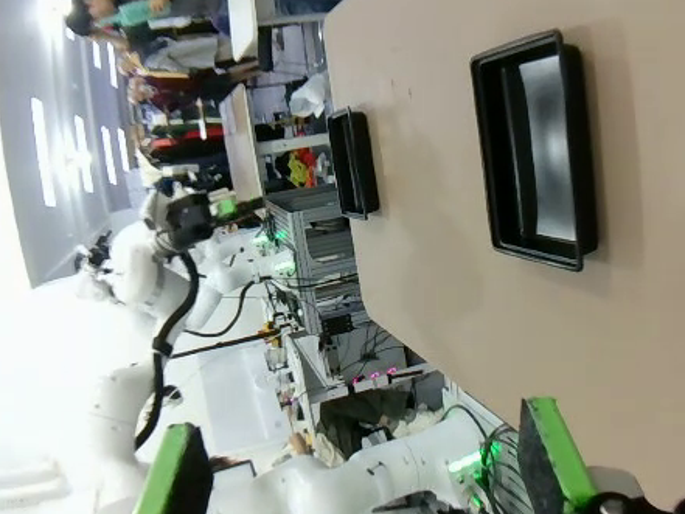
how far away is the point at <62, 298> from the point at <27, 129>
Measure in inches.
56.4in
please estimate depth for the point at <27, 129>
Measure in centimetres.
400.3cm
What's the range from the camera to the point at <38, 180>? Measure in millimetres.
4200mm
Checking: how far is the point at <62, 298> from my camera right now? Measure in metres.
3.800m
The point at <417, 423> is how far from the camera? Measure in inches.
122.4in
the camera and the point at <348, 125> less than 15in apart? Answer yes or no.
no
